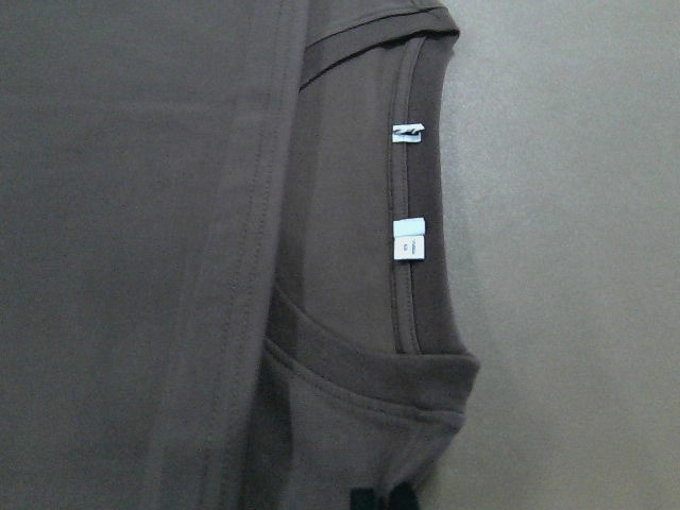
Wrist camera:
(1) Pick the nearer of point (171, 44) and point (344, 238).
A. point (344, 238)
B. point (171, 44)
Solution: A
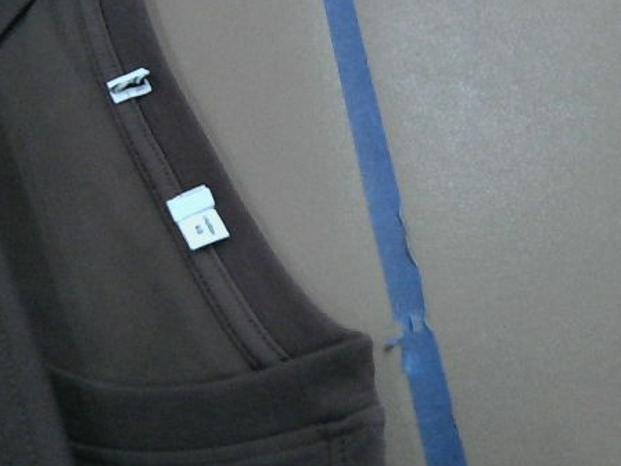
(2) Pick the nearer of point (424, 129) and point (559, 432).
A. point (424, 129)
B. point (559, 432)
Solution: B
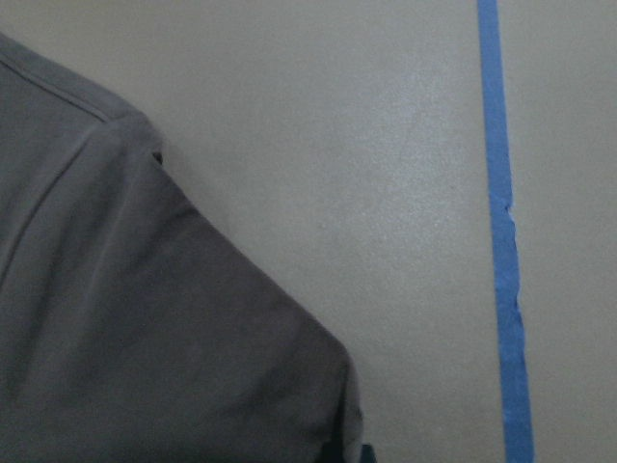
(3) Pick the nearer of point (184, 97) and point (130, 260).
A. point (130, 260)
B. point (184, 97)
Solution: A
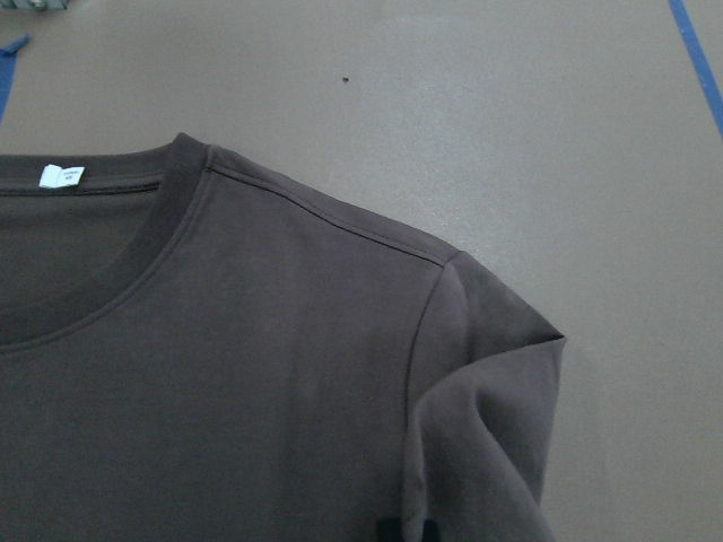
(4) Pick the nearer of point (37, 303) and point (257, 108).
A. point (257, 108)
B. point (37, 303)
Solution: B
